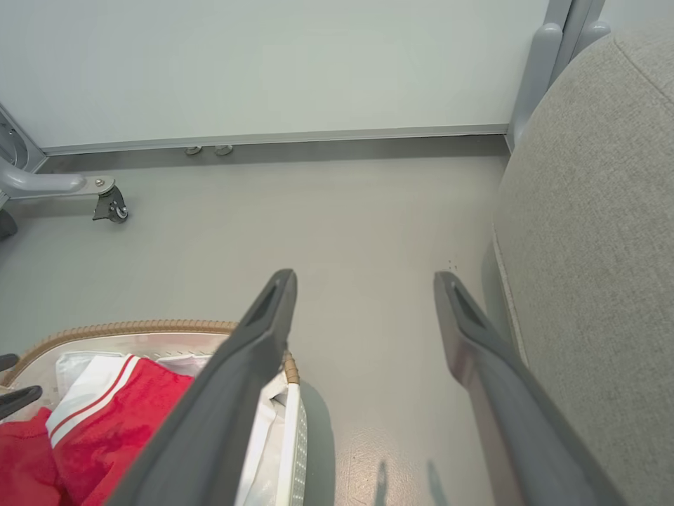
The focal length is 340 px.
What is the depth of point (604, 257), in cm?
20.1
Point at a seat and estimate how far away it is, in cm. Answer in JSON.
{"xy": [662, 247], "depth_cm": 17.0}
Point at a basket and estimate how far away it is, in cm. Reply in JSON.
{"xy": [113, 329], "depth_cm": 33.6}
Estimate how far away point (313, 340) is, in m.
0.467
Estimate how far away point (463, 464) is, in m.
0.365
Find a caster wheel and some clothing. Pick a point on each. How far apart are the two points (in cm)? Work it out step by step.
Caster wheel: pixel (113, 206), depth ≈ 61.1 cm
Clothing: pixel (107, 414), depth ≈ 31.4 cm
Offset across the image ≈ 30.8 cm
Depth offset = 61.1 − 31.4 = 29.7 cm
Straight-line distance = √(offset across the image² + depth offset²) = √(30.8² + 29.7²) = 42.8 cm
